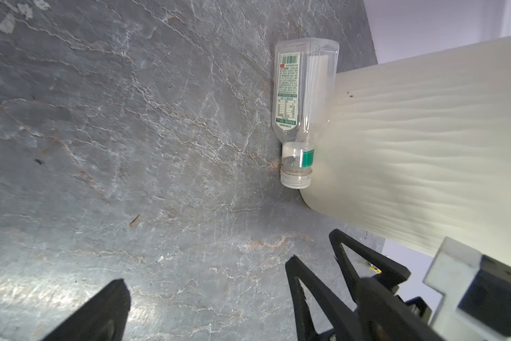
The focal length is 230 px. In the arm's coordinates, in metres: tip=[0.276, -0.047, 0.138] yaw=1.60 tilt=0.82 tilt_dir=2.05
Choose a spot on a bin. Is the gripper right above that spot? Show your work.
Bin: pixel (436, 139)
Going straight down, the gripper lands at: (124, 212)
Gap right in the image ≈ 0.220 m
Gap up in the image ≈ 0.054 m
Image right, in the arm's axes = (cos(yaw), sin(yaw)) = (cos(1.60), sin(1.60)) = (-0.029, 1.000)
Image up, in the arm's axes = (-sin(yaw), cos(yaw)) = (-1.000, -0.029)
Move = gap right × image right + gap up × image up = 0.220 × (-0.029, 1.000) + 0.054 × (-1.000, -0.029) = (-0.060, 0.218) m
Goal = tip + move = (0.276, -0.047) + (-0.060, 0.218) = (0.216, 0.171) m
Distance to move = √((-0.060)² + 0.218²) = 0.226 m
Lined up (within 0.02 m)? 0.226 ≥ 0.02, so no
